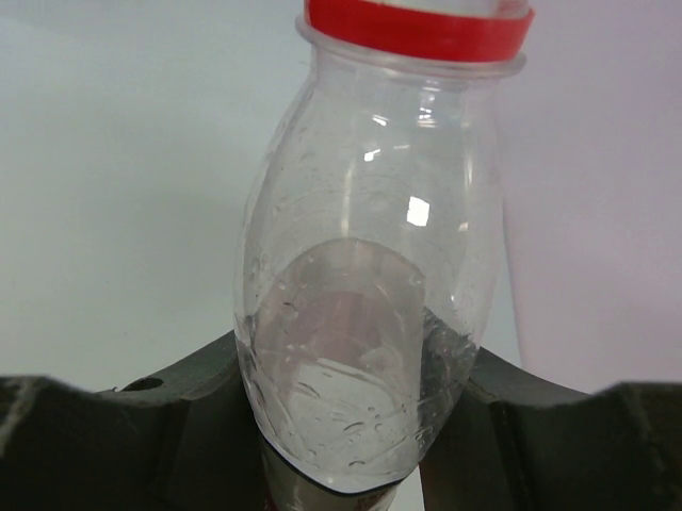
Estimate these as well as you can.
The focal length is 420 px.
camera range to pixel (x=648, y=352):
55.6 cm
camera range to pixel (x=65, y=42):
34.0 cm
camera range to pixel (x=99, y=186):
34.0 cm
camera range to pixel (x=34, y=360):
29.7 cm
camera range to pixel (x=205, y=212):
39.2 cm
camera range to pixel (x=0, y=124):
30.6 cm
